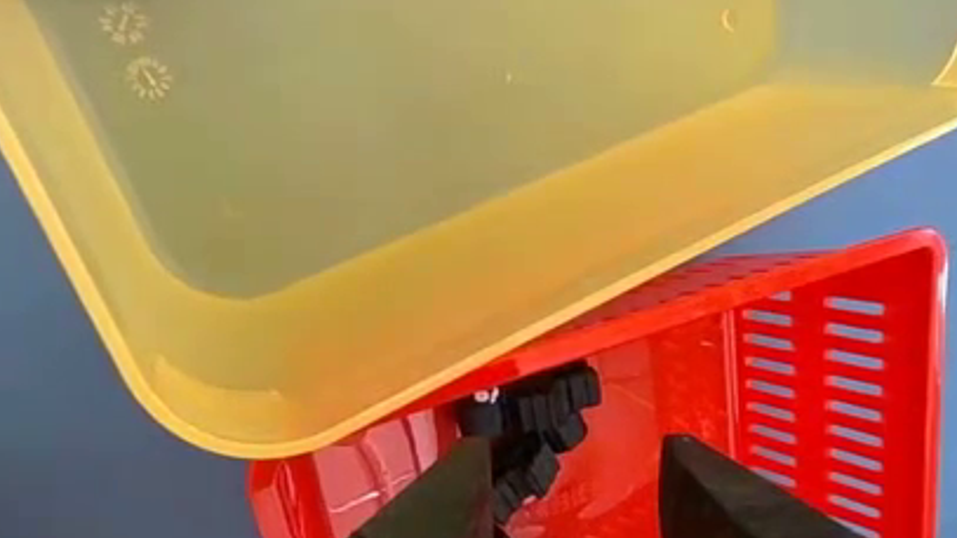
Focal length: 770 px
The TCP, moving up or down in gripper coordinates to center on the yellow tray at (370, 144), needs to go 1.6 inches up.
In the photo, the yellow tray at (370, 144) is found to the left of the gripper.
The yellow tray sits 6.4 inches from the camera.
